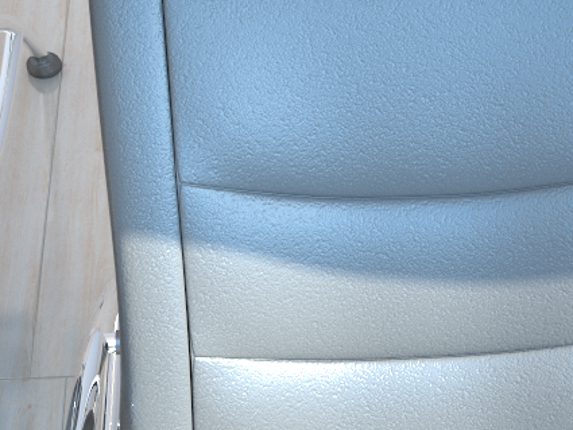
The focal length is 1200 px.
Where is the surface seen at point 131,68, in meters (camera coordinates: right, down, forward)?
(-0.17, -0.16, 1.29)

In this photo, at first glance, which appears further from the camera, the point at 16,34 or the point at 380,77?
the point at 16,34

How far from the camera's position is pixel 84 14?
269cm

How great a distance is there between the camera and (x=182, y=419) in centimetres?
137

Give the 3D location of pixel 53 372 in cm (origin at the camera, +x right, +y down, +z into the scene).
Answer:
(-40, 27, 211)

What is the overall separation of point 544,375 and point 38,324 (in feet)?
3.48

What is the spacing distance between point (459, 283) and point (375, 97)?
0.24m

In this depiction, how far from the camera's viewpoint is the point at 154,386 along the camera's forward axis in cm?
136

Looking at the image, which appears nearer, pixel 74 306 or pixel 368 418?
pixel 368 418

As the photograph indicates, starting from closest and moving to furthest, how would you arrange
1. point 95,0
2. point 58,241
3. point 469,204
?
1. point 95,0
2. point 469,204
3. point 58,241

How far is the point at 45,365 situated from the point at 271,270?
88 cm

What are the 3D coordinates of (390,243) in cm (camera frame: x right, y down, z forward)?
(12, 3, 138)

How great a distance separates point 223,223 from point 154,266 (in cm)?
9

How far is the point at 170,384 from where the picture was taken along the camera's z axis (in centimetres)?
136

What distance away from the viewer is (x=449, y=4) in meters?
1.33

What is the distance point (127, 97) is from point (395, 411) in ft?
1.61

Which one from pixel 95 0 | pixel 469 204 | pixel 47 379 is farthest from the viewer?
pixel 47 379

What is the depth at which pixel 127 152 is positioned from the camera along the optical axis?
1.30 m

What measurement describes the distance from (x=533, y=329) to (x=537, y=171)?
0.62 ft

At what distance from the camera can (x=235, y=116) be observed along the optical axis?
4.33 feet

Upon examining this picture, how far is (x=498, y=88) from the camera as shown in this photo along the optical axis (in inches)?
53.0

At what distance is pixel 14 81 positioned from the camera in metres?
2.13

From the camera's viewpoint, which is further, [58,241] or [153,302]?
[58,241]
